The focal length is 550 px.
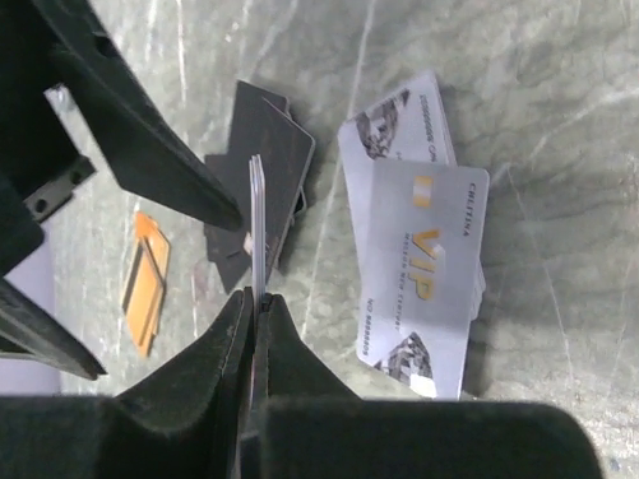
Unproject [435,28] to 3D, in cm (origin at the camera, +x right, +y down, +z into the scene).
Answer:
(4.2, -7.8, 20.6)

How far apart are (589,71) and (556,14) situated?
0.85 inches

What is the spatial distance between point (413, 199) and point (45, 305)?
76.0cm

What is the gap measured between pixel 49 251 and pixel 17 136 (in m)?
0.670

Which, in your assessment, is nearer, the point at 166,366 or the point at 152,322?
the point at 166,366

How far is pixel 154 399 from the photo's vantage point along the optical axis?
0.076 meters

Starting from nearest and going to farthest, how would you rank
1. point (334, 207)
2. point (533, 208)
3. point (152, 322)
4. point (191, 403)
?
1. point (191, 403)
2. point (533, 208)
3. point (334, 207)
4. point (152, 322)

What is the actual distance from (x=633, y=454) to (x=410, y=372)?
0.251 feet

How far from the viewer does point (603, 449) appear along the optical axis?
167 mm

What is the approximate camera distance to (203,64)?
358 millimetres

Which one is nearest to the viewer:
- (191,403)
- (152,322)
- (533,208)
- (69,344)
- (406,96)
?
(191,403)

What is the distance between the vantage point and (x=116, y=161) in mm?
221

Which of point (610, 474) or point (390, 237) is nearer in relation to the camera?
point (610, 474)

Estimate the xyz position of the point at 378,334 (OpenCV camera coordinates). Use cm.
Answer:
(2.3, 3.8, 22.7)

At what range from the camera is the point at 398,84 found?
0.223 m

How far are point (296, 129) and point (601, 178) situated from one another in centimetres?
14.1

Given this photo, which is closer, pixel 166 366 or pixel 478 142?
pixel 166 366

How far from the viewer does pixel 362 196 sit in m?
0.231

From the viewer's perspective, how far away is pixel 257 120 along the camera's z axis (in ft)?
0.959

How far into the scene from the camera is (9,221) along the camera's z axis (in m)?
0.205

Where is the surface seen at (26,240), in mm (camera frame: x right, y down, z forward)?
(-117, 0, 213)

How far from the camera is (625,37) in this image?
0.510 feet

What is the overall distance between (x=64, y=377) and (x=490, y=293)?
756 millimetres
